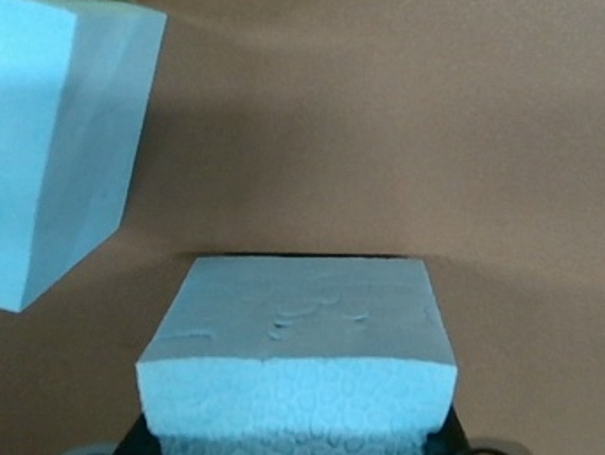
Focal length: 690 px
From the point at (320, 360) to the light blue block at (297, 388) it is 0.007m.
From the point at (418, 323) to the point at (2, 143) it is 0.087m.
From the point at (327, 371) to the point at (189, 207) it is 0.078m.
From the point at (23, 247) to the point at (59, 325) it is 0.074m.
